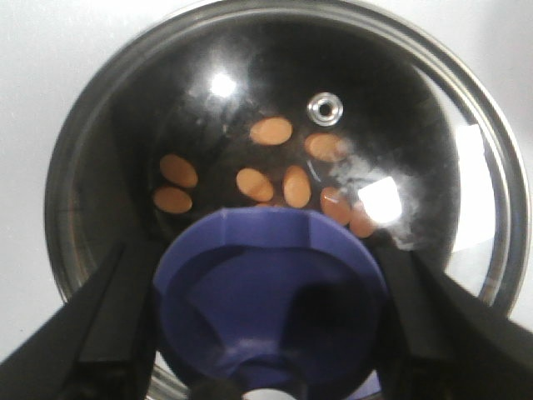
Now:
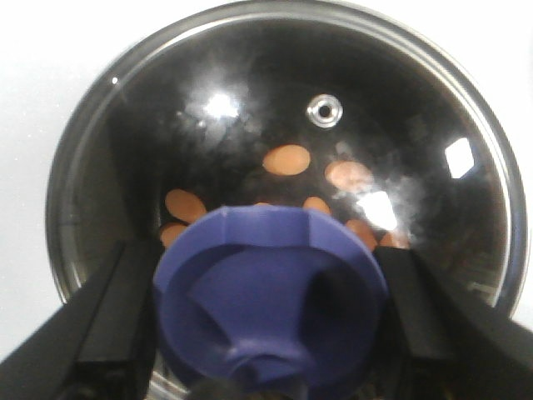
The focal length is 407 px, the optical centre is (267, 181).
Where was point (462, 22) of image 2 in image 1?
[433, 18]
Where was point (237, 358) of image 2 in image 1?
moved
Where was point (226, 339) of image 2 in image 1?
moved
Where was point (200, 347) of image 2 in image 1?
moved
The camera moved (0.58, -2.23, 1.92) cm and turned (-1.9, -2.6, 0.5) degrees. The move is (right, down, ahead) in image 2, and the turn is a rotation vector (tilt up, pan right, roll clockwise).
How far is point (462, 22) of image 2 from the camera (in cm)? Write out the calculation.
In image 1: (433, 18)
Lens distortion: small
Corrected for the turn = (433, 18) rotated by (1.9, 2.6, -0.5) degrees = (456, -3)
Disparity in y = -3 - 22 = -25 px
Pixels from centre = -3 - 181 = -184 px
Depth = (focal length * move down - pixels from centre * move ahead) / disparity = (407 * (-2.23) - (-184) * 1.92) / (-25) = (-907.61 - (-353.28)) / (-25) = -554.33 / (-25) = 22.2 cm
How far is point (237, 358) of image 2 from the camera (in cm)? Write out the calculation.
In image 1: it moved, so can't triangulate
Depth by eye ~ 9.0 cm
